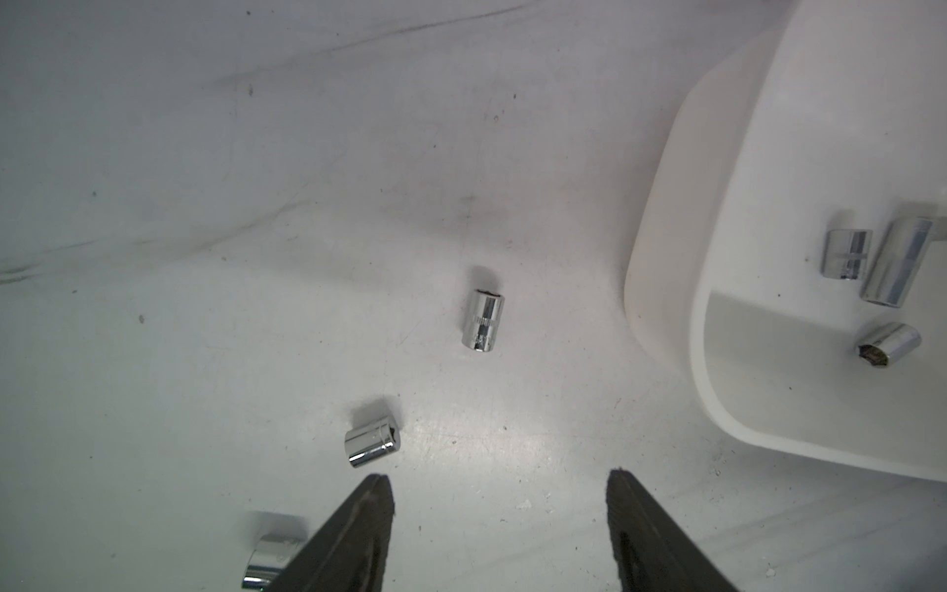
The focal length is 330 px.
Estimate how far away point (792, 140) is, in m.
0.174
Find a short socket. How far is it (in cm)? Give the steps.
Position in the image: (485, 309)
Edge pixels: (474, 350), (489, 292)
Apparent span = sqrt((489 - 474)^2 + (350 - 292)^2) = 60 px
True span: about 2.6 cm
Depth = focal length * true span / apparent span = 330 * 2.6 / 60 = 14.3 cm
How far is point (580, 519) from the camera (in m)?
0.202
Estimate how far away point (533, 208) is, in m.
0.160
